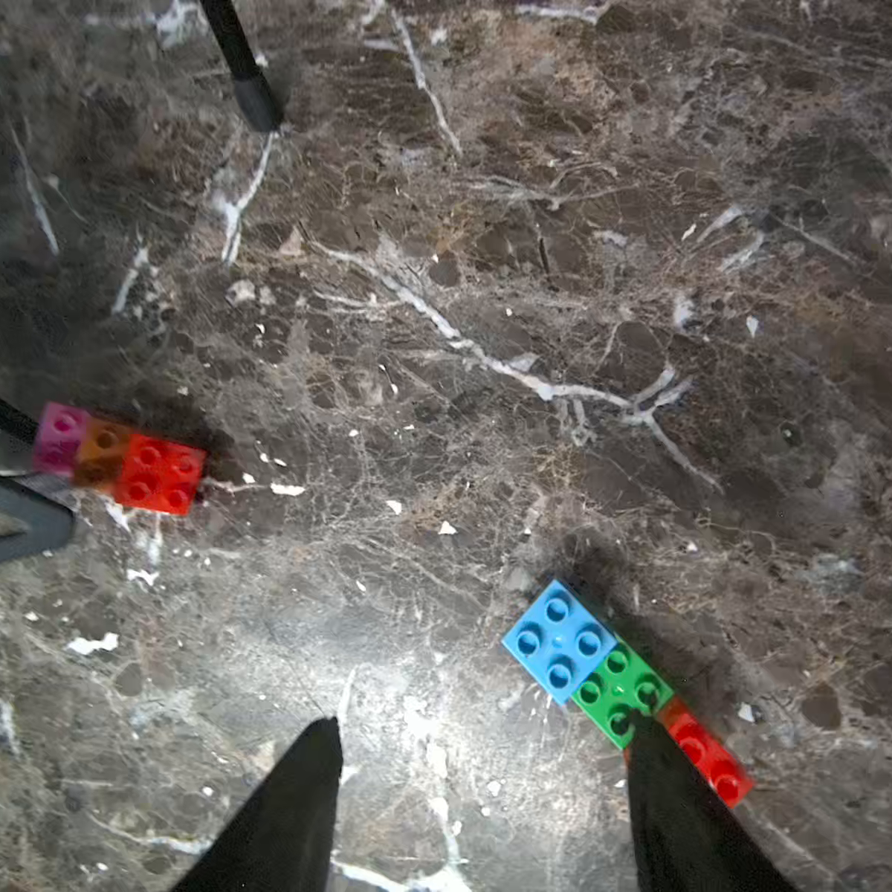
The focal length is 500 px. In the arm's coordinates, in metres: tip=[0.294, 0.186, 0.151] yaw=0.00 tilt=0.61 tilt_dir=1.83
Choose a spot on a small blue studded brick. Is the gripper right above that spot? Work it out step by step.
Small blue studded brick: pixel (561, 642)
Where the gripper would land: (525, 633)
Offset right in the picture ~ 0.013 m
Offset up in the picture ~ -0.003 m
Picture right, in the arm's axes = (cos(yaw), sin(yaw)) = (cos(0.00), sin(0.00)) = (1.000, 0.000)
Picture up, in the arm's axes = (-sin(yaw), cos(yaw)) = (0.000, 1.000)
Move = offset right * picture right + offset up * picture up = 0.013 * (1.000, 0.000) + (-0.003) * (0.000, 1.000) = (0.013, -0.003) m
Goal = tip + move = (0.294, 0.186) + (0.013, -0.003) = (0.307, 0.183) m
Length of the move = sqrt(0.013**2 + (-0.003)**2) = 0.013 m
Lined up (within 0.02 m)? 0.013 < 0.02, so yes
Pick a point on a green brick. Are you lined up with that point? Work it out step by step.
Green brick: pixel (621, 685)
Where the gripper would land: (525, 633)
Offset right in the picture ~ 0.037 m
Offset up in the picture ~ -0.023 m
Picture right, in the arm's axes = (cos(yaw), sin(yaw)) = (cos(0.00), sin(0.00)) = (1.000, 0.000)
Picture up, in the arm's axes = (-sin(yaw), cos(yaw)) = (0.000, 1.000)
Move = offset right * picture right + offset up * picture up = 0.037 * (1.000, 0.000) + (-0.023) * (0.000, 1.000) = (0.037, -0.023) m
Goal = tip + move = (0.294, 0.186) + (0.037, -0.023) = (0.331, 0.163) m
Length of the move = sqrt(0.037**2 + (-0.023)**2) = 0.044 m
Lined up (within 0.02 m)? 0.044 >= 0.02, so no
